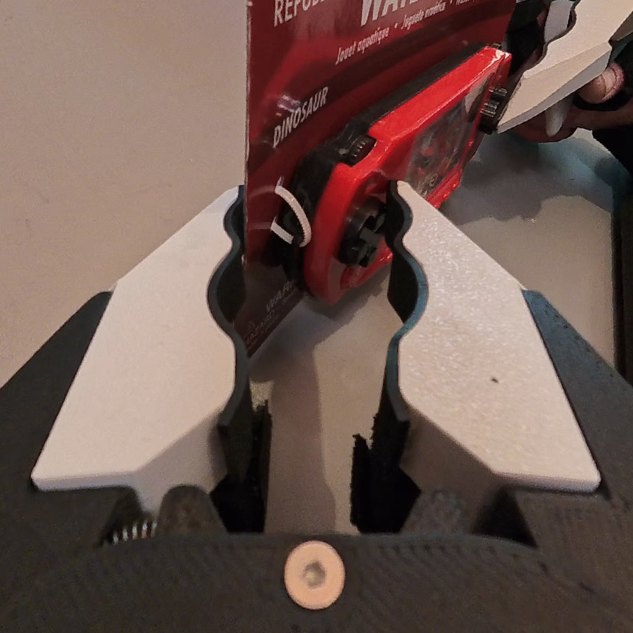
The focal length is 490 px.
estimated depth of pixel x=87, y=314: 88 mm
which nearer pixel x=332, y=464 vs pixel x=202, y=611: Pixel x=202, y=611
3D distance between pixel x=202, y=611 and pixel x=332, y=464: 135 mm
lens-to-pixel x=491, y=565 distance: 55 mm
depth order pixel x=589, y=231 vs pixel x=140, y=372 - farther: Pixel x=589, y=231
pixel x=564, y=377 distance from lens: 77 mm
